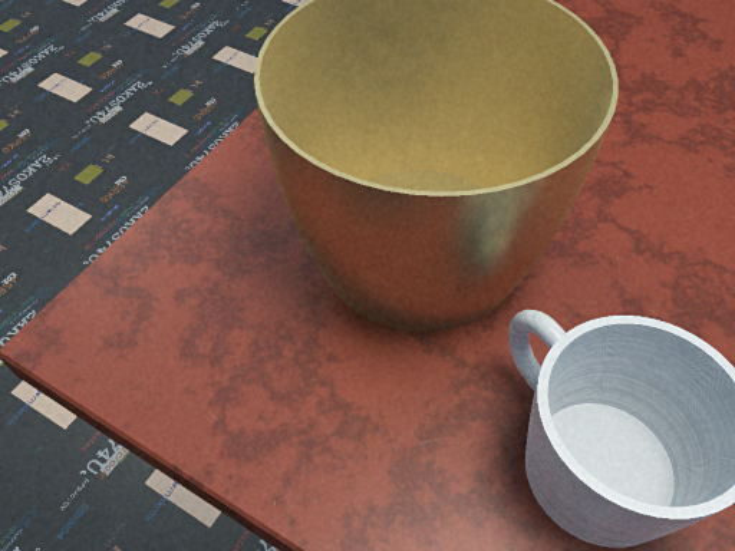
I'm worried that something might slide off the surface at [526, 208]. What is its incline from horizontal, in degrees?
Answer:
88
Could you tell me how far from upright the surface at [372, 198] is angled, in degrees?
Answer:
1
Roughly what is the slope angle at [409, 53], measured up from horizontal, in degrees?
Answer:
84
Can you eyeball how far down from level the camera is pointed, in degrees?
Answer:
53
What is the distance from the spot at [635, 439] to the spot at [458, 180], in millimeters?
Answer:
190
